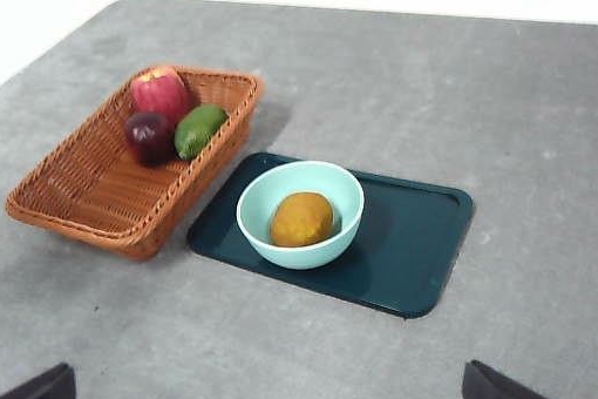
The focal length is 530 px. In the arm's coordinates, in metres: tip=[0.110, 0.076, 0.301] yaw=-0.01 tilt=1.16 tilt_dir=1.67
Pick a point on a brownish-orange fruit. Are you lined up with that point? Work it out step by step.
Brownish-orange fruit: pixel (303, 218)
Going straight down, the gripper lands: below the image
Offset right in the image: about -0.021 m
Offset up in the image: about 0.301 m
Image right, in the arm's axes = (cos(yaw), sin(yaw)) = (cos(-0.01), sin(-0.01)) = (1.000, -0.010)
Image up, in the arm's axes = (-sin(yaw), cos(yaw)) = (0.010, 1.000)
Move = offset right * image right + offset up * image up = -0.021 * (1.000, -0.010) + 0.301 * (0.010, 1.000) = (-0.018, 0.301) m
Target = tip + move = (0.110, 0.076) + (-0.018, 0.301) = (0.092, 0.377) m
Distance to move = sqrt((-0.018)^2 + 0.301^2) = 0.302 m
Lined up (within 0.02 m)? 0.302 >= 0.02, so no
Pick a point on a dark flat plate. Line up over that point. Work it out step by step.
Dark flat plate: pixel (412, 248)
Going straight down, the gripper lands: below the image
Offset right in the image: about 0.075 m
Offset up in the image: about 0.291 m
Image right, in the arm's axes = (cos(yaw), sin(yaw)) = (cos(-0.01), sin(-0.01)) = (1.000, -0.010)
Image up, in the arm's axes = (-sin(yaw), cos(yaw)) = (0.010, 1.000)
Move = offset right * image right + offset up * image up = 0.075 * (1.000, -0.010) + 0.291 * (0.010, 1.000) = (0.078, 0.290) m
Target = tip + move = (0.110, 0.076) + (0.078, 0.290) = (0.188, 0.366) m
Distance to move = sqrt(0.078^2 + 0.290^2) = 0.300 m
Lined up before the move (within 0.02 m)? 0.300 >= 0.02, so no
